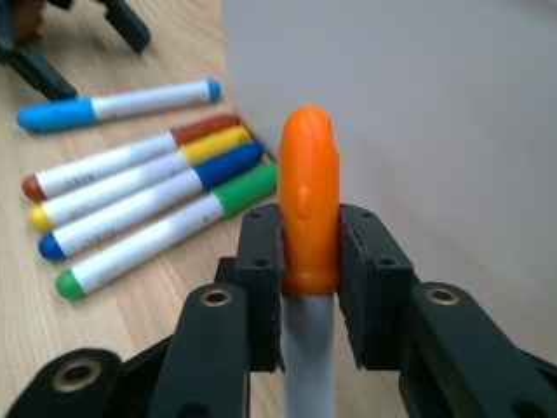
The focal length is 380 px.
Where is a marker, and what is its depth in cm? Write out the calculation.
Location: (249, 187)
Endpoints: (162, 220), (175, 245)
Span in the image = √((175 − 162)² + (245 − 220)²) = 28 px
True span ≈ 1.5 cm
Depth = focal length × true span ÷ span in the image = 380 × 1.5 ÷ 28 = 20.4 cm
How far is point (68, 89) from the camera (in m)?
0.25
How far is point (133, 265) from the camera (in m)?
0.19
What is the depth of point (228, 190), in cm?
21.5
